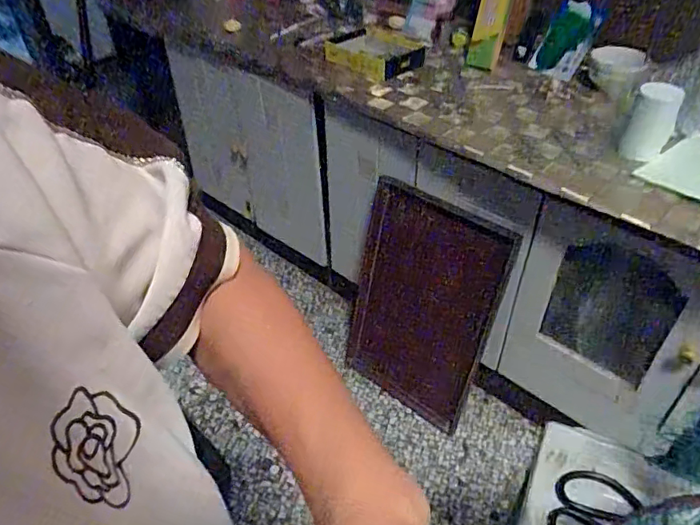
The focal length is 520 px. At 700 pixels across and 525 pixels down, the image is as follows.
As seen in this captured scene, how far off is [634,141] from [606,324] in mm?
386

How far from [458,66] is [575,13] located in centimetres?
29.5

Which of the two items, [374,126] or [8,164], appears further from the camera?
[374,126]

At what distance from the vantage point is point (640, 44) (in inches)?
49.21

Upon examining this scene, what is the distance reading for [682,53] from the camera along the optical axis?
1.061 meters

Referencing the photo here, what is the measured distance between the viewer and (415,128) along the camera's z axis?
113.8 cm

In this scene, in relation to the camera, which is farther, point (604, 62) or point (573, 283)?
point (604, 62)

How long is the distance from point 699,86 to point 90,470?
1246 millimetres

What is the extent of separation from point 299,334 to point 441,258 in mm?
1008

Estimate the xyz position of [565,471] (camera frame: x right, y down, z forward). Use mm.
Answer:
(240, 233, 584)

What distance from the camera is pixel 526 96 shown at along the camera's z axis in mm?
1224

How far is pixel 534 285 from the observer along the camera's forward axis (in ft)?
3.778

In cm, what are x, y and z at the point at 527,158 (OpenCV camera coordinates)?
(34.5, -20.1, 101.6)

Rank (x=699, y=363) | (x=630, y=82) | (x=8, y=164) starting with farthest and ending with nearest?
1. (x=630, y=82)
2. (x=699, y=363)
3. (x=8, y=164)

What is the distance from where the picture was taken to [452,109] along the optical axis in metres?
1.165

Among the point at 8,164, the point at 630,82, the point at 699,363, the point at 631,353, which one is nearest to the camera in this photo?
the point at 8,164

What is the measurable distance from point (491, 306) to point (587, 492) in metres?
0.733

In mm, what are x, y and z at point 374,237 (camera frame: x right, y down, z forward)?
(63, -66, 1363)

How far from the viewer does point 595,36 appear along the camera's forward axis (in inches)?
50.46

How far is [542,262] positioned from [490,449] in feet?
1.776

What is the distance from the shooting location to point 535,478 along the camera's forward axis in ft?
1.921

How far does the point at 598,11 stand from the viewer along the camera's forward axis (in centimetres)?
117.1

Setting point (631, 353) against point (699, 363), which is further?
point (631, 353)
